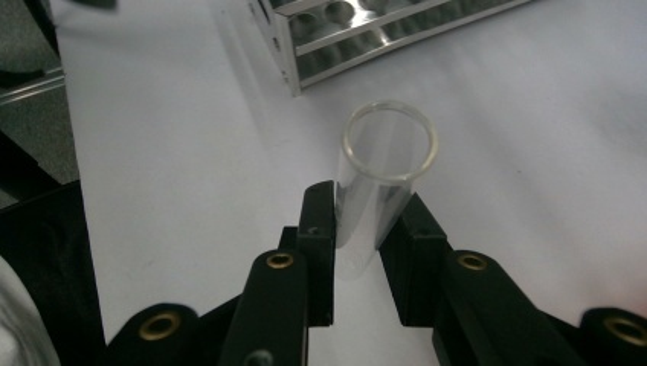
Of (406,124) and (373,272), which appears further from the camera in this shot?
(373,272)

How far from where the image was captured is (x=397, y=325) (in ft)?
0.574

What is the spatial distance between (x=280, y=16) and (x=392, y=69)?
0.099m

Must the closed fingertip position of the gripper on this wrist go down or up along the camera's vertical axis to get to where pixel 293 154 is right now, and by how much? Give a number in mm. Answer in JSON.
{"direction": "up", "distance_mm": 27}

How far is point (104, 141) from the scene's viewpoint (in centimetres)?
22.7

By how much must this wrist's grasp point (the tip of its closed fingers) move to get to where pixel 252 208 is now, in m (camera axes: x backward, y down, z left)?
(-0.091, 0.007, 0.052)

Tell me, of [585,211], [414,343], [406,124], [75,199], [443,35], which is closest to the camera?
[406,124]

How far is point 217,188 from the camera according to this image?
0.210m

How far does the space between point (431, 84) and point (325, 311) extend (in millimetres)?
196

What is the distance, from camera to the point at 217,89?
0.238 metres

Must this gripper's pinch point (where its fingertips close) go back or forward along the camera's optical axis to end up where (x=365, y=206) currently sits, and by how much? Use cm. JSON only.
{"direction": "back", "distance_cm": 4.0}

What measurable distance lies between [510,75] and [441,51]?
1.97 inches

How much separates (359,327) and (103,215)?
0.557ft

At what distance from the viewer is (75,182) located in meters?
0.428

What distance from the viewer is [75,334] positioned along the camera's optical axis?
0.282 metres

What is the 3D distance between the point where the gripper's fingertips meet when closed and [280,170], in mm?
107

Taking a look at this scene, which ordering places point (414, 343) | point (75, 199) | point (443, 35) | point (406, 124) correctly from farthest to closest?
point (75, 199)
point (443, 35)
point (414, 343)
point (406, 124)

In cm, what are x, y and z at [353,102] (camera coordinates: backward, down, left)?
(-22.7, -5.6, -2.1)

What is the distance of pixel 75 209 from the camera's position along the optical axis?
0.341 m

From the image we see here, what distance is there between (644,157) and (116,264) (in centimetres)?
32.5

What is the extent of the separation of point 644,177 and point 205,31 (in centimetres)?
31.4

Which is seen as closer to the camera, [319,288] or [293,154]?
[319,288]

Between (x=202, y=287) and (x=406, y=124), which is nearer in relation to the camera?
(x=406, y=124)

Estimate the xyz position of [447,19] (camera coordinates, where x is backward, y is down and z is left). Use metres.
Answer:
(-0.229, -0.115, -0.088)

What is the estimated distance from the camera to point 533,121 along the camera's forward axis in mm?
215

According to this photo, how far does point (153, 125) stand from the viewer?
0.229m

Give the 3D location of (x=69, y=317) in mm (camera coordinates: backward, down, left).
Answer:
(-285, 116, 219)
